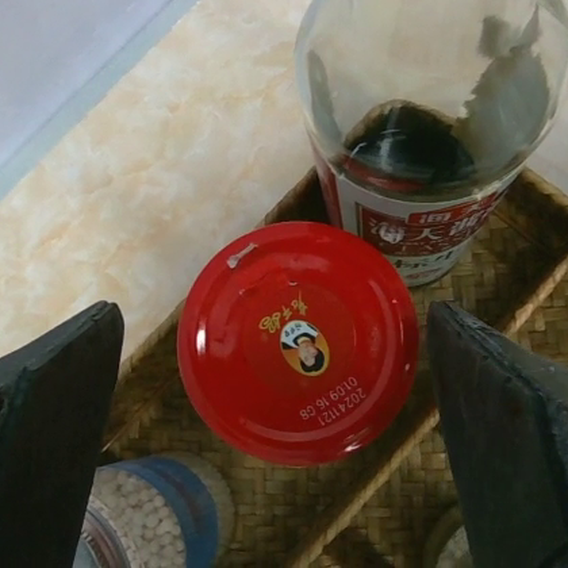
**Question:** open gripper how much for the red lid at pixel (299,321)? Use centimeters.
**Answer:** 6.4

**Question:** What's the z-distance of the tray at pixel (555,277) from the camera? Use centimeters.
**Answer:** 22.3

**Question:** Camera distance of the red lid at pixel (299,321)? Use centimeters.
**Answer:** 15.5

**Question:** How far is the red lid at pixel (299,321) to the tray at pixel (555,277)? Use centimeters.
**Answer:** 12.2

